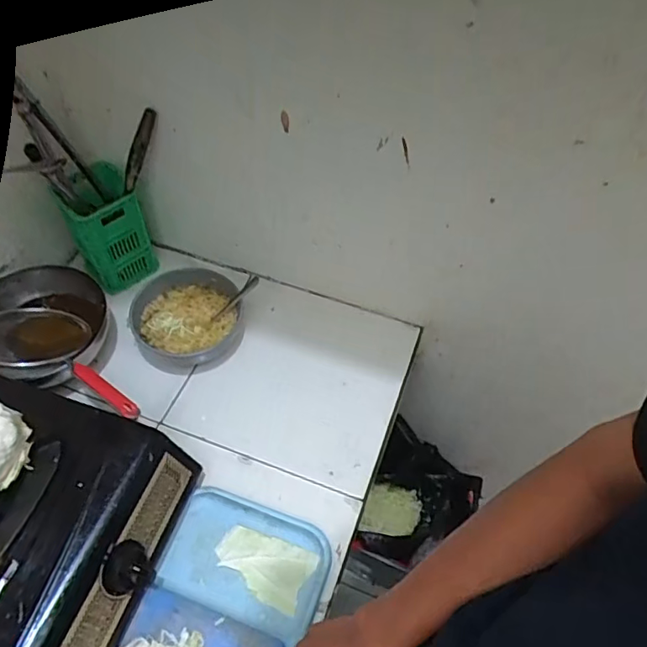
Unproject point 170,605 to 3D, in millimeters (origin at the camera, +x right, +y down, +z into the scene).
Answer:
(-169, 312, 598)

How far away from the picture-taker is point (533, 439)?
0.97 metres

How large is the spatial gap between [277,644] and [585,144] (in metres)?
0.63

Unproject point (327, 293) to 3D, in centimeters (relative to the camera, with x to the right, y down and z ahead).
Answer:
(0.6, -4.8, 87.6)

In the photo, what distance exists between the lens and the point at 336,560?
0.66 m

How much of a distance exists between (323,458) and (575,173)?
0.47 meters

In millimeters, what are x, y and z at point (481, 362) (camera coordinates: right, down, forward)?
(259, 64, 882)

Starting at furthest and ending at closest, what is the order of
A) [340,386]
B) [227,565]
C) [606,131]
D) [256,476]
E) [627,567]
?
[340,386] > [256,476] > [227,565] > [606,131] > [627,567]

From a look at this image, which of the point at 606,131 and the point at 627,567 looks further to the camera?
the point at 606,131

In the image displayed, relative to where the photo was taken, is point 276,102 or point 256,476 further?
point 256,476

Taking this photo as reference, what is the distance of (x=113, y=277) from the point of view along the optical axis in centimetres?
84.5

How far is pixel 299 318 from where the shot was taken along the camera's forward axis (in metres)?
0.86

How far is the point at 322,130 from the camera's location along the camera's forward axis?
633 mm

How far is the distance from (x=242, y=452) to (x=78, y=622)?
0.27 meters

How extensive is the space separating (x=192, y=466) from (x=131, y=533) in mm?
104

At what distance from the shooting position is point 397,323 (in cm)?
86.7

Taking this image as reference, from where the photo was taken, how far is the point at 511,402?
3.073 feet

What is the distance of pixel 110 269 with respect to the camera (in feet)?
2.73

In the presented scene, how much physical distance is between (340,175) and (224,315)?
26.0 centimetres

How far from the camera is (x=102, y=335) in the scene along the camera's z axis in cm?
77.8

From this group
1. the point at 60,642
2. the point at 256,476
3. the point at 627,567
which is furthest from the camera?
the point at 256,476

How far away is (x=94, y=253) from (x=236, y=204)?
0.22 m

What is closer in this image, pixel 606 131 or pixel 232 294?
pixel 606 131
